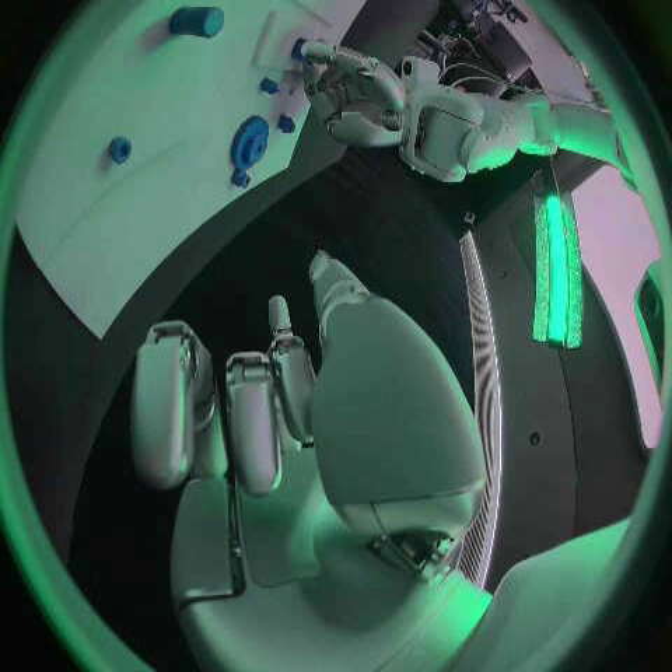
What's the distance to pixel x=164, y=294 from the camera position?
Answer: 20.4 cm
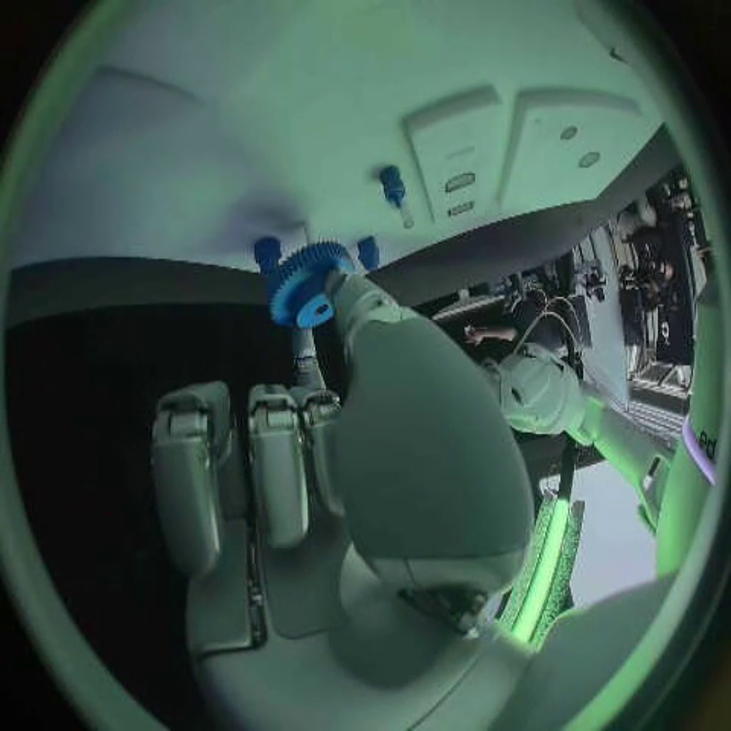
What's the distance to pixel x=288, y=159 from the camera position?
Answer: 8.2 cm
